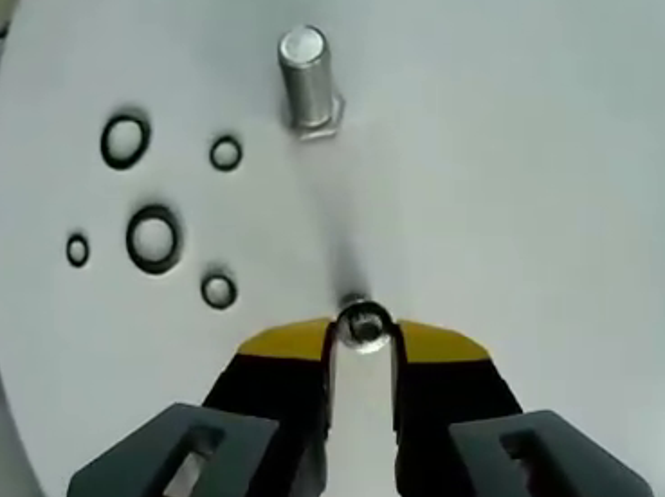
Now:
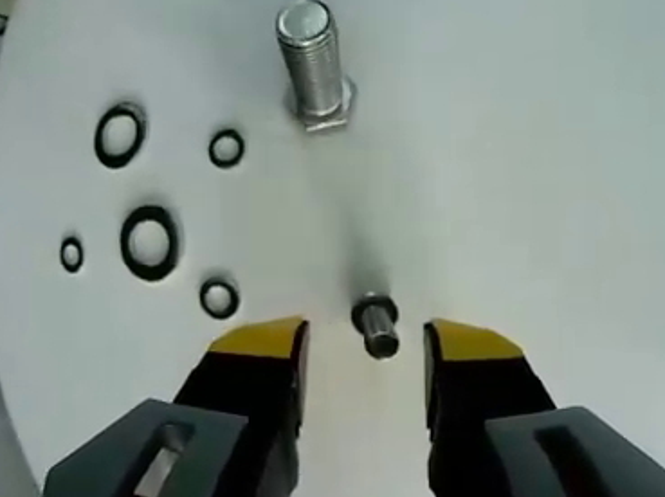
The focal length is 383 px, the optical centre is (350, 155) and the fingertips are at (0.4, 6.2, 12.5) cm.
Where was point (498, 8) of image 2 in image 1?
[479, 24]
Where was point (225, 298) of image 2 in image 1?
[224, 290]
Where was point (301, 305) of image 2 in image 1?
[295, 302]
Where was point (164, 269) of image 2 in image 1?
[168, 263]
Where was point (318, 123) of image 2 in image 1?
[310, 132]
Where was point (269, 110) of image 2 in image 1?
[265, 119]
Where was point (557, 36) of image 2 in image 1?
[534, 52]
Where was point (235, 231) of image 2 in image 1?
[233, 230]
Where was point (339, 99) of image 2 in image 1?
[330, 111]
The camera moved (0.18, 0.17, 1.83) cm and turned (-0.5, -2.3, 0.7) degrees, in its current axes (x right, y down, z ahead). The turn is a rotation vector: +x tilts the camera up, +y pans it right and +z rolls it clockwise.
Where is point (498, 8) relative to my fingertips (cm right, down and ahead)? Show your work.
In image 1: (479, 24)
Lens distortion: too large to triangulate
Depth ~ 19.3 cm
Right of the camera ~ 8.3 cm
Down from the camera ~ -8.3 cm
Offset = (right, down, depth) - fingertips = (8.3, -8.3, 19.3) - (0.4, 6.2, 12.5) = (7.9, -14.5, 6.8) cm
Between the fingers? no
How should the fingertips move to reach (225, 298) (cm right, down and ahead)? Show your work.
In image 1: (224, 290)
Lens distortion: large, but it has little effect on this depth
With the camera's turn undone = (224, 290) rotated by (0.5, 2.3, -0.7) degrees = (243, 286)
Parallax in x = 243 - 225 = 18 px
Pixels from centre = 243 - 350 = -107 px
Depth = (focal length * move right - pixels from centre * move ahead) / parallax = (383 * 0.18 - (-107) * 1.83) / 18 = (68.94 - (-195.81)) / 18 = 264.75 / 18 = 14.7 cm
Right of the camera ~ -5.3 cm
Down from the camera ~ 6.0 cm
Offset = (right, down, depth) - fingertips = (-5.3, 6.0, 14.7) - (0.4, 6.2, 12.5) = (-5.7, -0.2, 2.2) cm
Between the fingers? no
